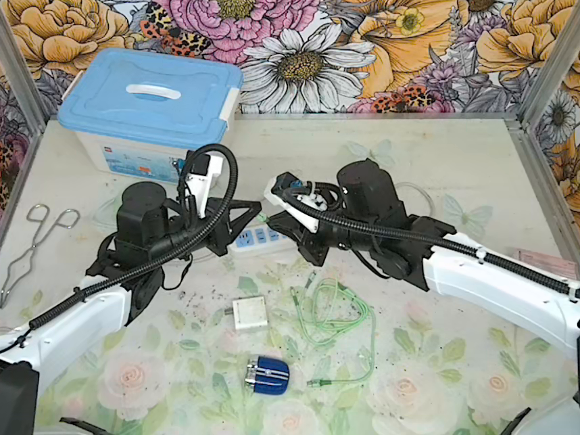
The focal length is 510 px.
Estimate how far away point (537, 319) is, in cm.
50.1
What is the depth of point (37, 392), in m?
0.45
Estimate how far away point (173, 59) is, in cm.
112.4
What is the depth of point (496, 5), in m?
1.06
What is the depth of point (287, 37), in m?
1.12
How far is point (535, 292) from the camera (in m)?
0.51
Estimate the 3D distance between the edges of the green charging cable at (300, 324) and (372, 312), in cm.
13.0
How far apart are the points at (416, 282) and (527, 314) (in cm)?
13.8
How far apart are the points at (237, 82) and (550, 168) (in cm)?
75.8
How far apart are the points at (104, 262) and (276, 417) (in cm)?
38.7
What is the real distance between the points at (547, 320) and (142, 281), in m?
0.45
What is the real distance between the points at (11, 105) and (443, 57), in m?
0.98
